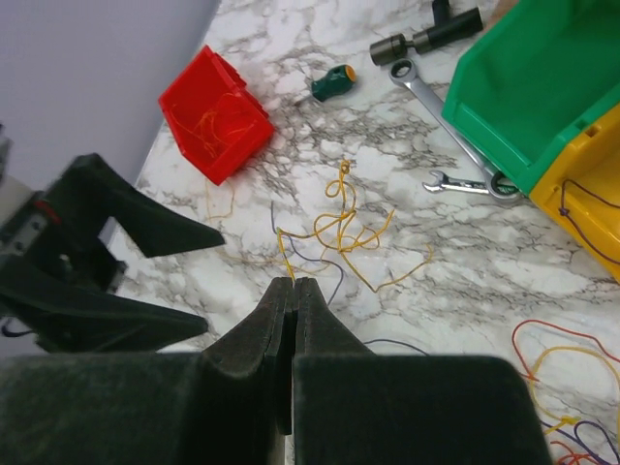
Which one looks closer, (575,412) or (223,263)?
(575,412)

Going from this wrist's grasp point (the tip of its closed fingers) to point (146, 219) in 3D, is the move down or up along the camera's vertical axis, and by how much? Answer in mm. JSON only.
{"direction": "up", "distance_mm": 32}

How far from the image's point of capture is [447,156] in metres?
0.42

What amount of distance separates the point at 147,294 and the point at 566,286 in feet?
1.86

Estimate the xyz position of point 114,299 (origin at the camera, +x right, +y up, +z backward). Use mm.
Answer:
(-123, -40, -234)

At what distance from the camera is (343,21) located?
548 mm

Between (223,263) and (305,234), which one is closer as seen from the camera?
(305,234)

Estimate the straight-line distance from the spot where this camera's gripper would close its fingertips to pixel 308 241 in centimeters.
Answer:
33.1

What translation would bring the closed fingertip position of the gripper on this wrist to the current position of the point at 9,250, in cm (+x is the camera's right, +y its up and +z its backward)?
(-17.4, 1.0, -7.4)

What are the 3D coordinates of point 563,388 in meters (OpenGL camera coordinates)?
(0.209, -0.129, -0.313)

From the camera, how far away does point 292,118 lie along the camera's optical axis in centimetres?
55.0

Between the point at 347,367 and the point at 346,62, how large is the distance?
555 millimetres

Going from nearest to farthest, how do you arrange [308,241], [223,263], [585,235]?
[585,235] < [308,241] < [223,263]

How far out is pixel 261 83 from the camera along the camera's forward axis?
1.978ft

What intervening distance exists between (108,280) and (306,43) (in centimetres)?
45.4

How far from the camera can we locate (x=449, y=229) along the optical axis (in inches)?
15.58

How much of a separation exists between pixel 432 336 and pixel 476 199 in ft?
0.48

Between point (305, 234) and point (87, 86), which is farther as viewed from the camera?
point (87, 86)

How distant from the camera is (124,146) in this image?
2.393 ft

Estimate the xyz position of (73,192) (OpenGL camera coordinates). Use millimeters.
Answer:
(-173, 31, -272)

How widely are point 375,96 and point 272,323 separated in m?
0.45

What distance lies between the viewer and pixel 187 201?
2.037 feet

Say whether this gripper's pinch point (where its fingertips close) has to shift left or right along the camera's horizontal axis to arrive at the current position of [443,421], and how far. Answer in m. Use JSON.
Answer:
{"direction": "right", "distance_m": 0.016}

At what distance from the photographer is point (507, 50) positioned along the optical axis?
34.5 centimetres

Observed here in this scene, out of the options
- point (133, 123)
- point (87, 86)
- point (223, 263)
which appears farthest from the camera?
point (133, 123)

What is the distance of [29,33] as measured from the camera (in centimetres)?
57.3

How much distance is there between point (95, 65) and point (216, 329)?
0.51m
